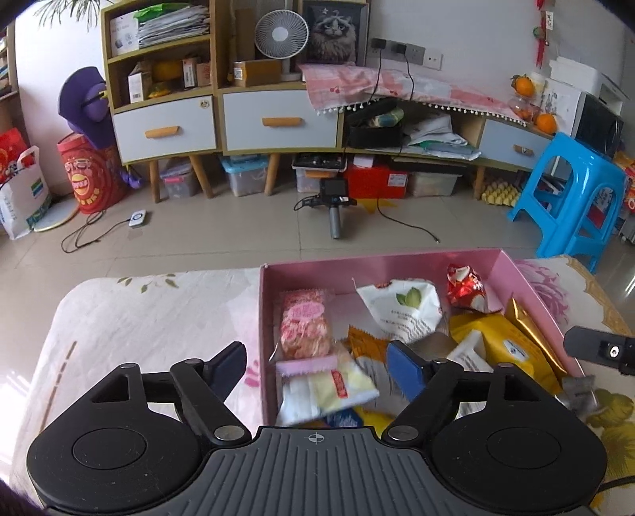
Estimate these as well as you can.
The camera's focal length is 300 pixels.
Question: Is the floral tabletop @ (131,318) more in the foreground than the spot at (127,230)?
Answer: yes

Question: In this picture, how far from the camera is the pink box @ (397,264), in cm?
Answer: 26.9 cm

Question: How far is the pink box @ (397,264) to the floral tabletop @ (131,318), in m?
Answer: 0.264 m

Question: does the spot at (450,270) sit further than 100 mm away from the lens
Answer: yes

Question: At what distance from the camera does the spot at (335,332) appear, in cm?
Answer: 25.2 cm

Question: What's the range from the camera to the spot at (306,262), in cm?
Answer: 25.2 cm

